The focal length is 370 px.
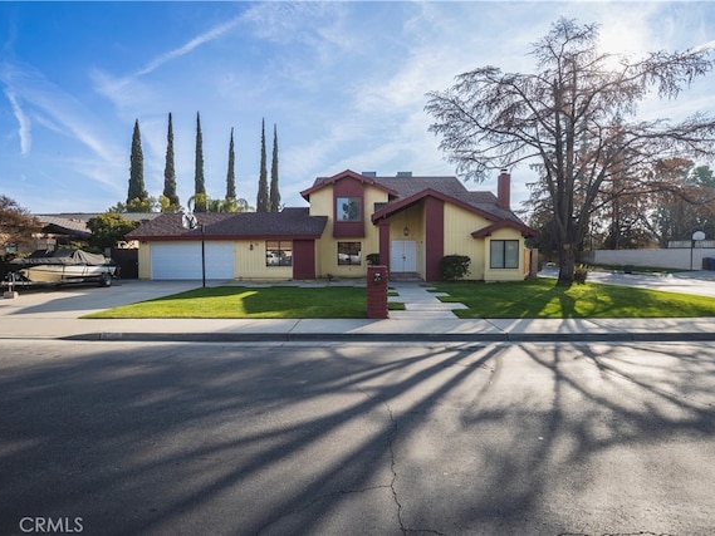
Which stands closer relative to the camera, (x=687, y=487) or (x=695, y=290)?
(x=687, y=487)

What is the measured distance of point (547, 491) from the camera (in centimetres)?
265

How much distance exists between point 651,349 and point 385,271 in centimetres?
569

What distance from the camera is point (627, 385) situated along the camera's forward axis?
189 inches

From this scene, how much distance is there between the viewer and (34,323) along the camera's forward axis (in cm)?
920

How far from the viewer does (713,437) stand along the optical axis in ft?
11.2

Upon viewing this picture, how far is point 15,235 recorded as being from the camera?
15.8 meters

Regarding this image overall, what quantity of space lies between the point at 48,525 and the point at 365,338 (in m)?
5.60

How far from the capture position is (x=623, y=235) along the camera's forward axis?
148 feet

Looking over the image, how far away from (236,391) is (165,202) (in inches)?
1836

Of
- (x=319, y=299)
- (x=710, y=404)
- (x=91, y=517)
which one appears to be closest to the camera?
(x=91, y=517)

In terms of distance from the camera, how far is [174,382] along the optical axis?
16.5 ft

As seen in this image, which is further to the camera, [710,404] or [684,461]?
[710,404]

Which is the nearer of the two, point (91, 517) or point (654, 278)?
point (91, 517)

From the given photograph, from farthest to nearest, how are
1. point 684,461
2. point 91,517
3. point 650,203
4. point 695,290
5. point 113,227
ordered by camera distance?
point 650,203 > point 113,227 > point 695,290 > point 684,461 > point 91,517

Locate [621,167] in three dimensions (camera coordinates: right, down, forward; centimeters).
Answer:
(1255, -477, 1735)

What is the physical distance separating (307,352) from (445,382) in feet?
8.70

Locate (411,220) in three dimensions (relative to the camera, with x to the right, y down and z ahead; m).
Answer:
(3.27, -2.88, 22.25)

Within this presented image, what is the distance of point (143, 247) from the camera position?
22.0 m

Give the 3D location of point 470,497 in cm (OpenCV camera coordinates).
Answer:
(80, 162, 258)

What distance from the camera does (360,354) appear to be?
21.1ft

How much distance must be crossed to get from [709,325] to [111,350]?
41.4 ft

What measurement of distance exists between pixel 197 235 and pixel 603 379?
2120cm
